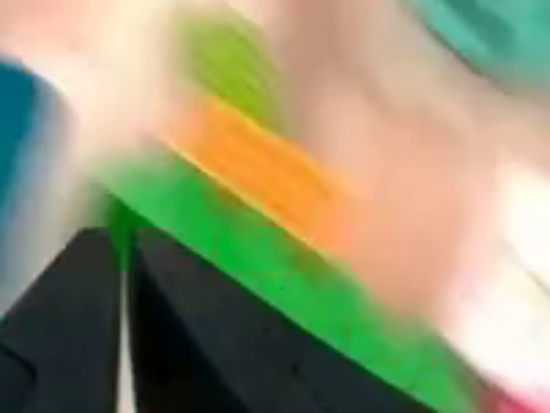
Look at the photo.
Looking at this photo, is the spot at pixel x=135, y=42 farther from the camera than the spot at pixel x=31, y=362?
yes

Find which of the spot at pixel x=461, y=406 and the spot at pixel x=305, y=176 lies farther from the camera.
Probably the spot at pixel x=305, y=176.

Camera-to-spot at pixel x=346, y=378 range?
It's 7.3 cm away.

